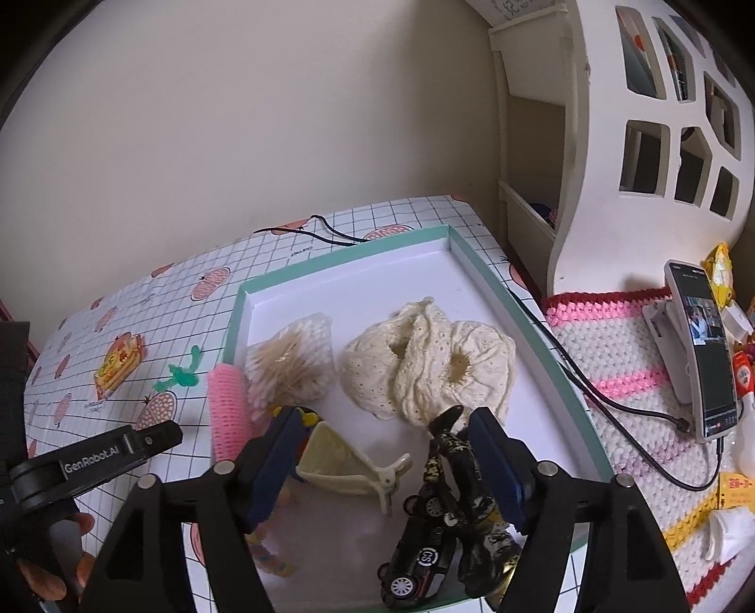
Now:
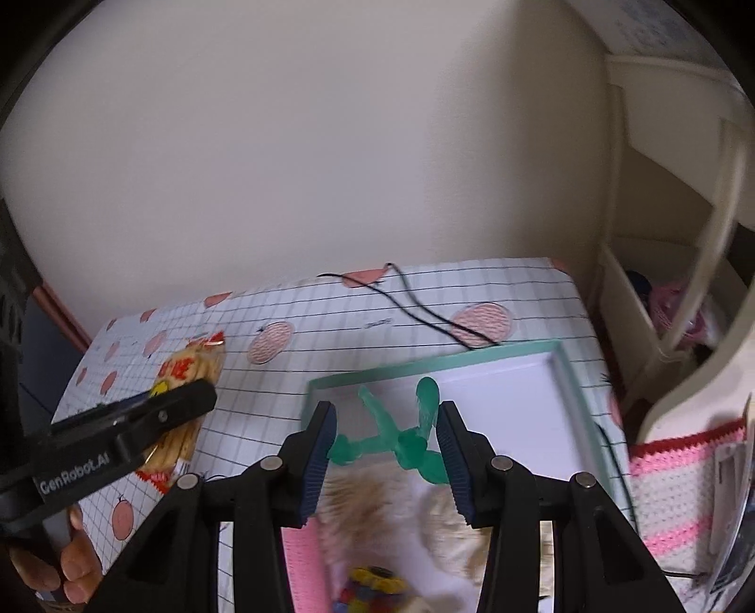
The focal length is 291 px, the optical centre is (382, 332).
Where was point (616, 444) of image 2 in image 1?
[525, 299]
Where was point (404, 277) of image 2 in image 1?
[324, 220]
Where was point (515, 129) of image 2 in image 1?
[412, 94]
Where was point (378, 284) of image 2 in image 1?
[302, 228]
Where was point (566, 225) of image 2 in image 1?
[464, 169]
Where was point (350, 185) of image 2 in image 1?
[278, 152]
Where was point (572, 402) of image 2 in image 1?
[470, 267]
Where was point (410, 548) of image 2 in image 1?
[335, 401]
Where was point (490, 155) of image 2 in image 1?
[392, 117]
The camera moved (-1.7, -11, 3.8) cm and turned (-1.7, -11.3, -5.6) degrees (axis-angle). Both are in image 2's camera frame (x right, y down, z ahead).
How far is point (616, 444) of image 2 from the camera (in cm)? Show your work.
In image 1: (525, 299)
Lens distortion: too large to triangulate
Estimated depth: about 16.3 cm
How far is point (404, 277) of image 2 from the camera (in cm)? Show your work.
In image 1: (324, 220)
Lens distortion: too large to triangulate
Estimated depth: about 36.0 cm
